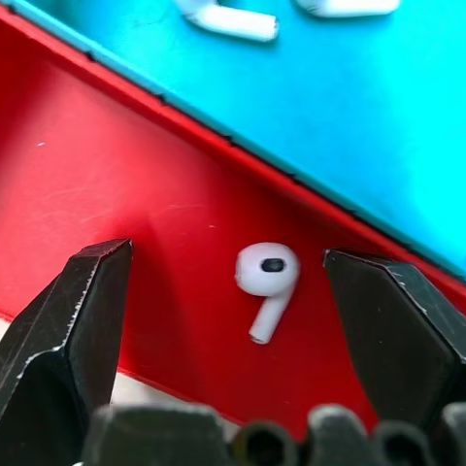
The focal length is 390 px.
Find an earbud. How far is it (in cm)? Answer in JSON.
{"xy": [267, 285], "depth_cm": 10.5}
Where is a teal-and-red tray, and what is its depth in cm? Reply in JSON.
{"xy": [40, 174], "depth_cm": 10.4}
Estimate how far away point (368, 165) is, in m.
0.121
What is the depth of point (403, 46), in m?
0.120
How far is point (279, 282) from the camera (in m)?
0.106
